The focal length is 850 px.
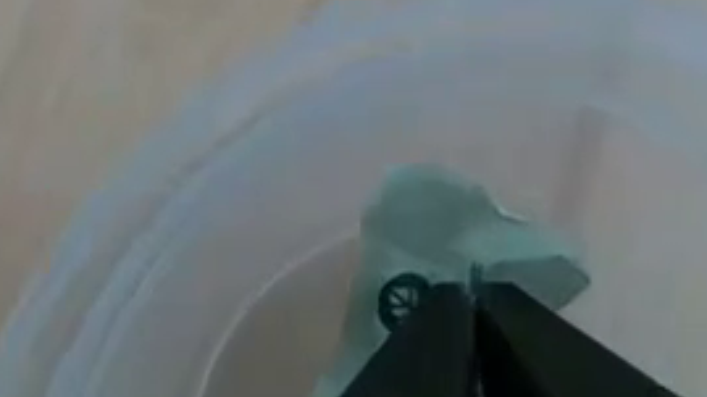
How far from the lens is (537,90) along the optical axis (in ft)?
0.461

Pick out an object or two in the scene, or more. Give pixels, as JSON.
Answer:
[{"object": "held packet", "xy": [445, 237]}]

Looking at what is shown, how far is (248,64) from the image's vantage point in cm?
12.8

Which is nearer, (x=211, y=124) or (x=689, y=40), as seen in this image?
(x=211, y=124)

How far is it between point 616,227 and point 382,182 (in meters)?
0.041

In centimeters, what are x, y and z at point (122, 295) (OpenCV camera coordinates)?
(-3.2, 1.3, 12.0)

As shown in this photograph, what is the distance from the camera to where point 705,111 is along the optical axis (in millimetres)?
149

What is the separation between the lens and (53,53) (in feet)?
0.398

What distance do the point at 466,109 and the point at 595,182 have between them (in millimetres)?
26

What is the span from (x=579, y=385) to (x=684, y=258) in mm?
77

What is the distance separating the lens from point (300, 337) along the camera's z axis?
0.125 meters

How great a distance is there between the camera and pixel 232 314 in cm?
12.4

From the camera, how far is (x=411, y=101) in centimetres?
13.4

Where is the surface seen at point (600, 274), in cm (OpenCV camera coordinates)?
(4.1, 1.2, 13.9)

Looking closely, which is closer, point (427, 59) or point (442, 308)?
point (442, 308)

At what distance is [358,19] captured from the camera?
0.439ft

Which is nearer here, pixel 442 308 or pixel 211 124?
pixel 442 308
